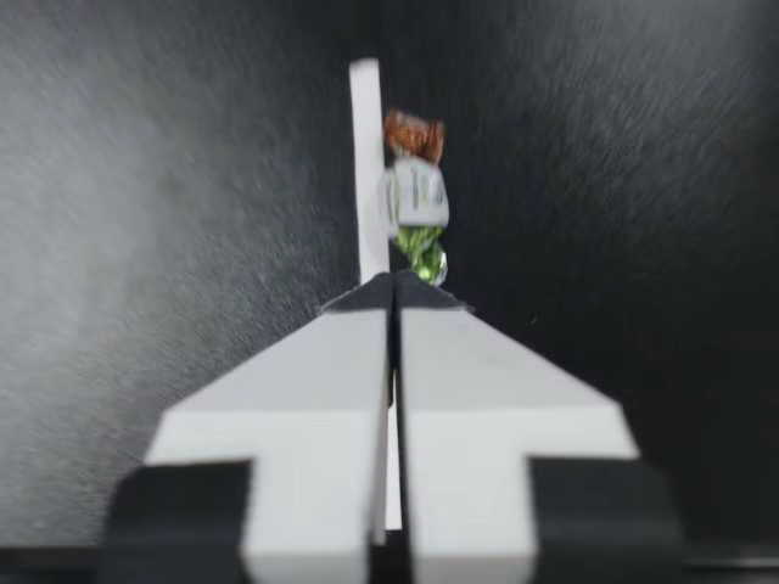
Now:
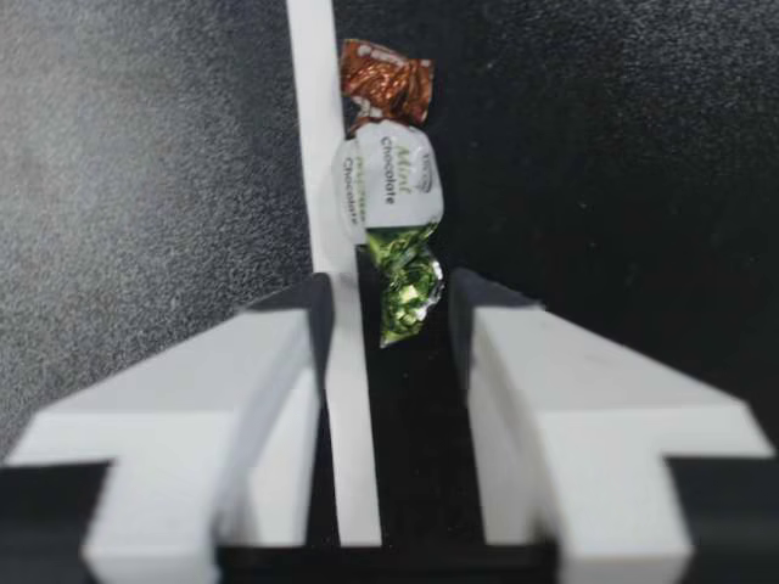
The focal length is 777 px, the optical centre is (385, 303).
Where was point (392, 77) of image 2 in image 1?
[418, 133]
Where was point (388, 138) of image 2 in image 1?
[415, 168]
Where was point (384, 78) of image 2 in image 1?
[412, 133]
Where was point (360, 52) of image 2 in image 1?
[398, 117]
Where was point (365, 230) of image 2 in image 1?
[398, 226]
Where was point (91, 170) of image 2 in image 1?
[213, 189]
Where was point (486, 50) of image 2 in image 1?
[479, 120]
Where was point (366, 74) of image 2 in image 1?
[401, 130]
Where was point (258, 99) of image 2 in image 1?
[328, 146]
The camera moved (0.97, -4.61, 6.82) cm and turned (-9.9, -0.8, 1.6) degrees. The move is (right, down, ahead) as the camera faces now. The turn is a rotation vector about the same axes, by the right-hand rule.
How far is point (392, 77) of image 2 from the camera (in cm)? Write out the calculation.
In image 1: (418, 133)
Lens distortion: small
Without the rotation = (418, 133) rotated by (9.9, 0.8, -1.6) degrees = (424, -16)
Parallax in y = -16 - 77 = -93 px
Pixels from centre = -16 - 303 = -319 px
Depth = (focal length * move down - pixels from centre * move ahead) / parallax = (777 * (-4.61) - (-319) * 6.82) / (-93) = (-3581.97 - (-2175.58)) / (-93) = -1406.39 / (-93) = 15.1 cm
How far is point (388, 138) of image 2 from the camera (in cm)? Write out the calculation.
In image 1: (415, 168)
Lens distortion: small
Without the rotation = (415, 168) rotated by (9.9, 0.8, -1.6) degrees = (422, 23)
Parallax in y = 23 - 138 = -115 px
Pixels from centre = 23 - 303 = -280 px
Depth = (focal length * move down - pixels from centre * move ahead) / parallax = (777 * (-4.61) - (-280) * 6.82) / (-115) = (-3581.97 - (-1909.6)) / (-115) = -1672.37 / (-115) = 14.5 cm
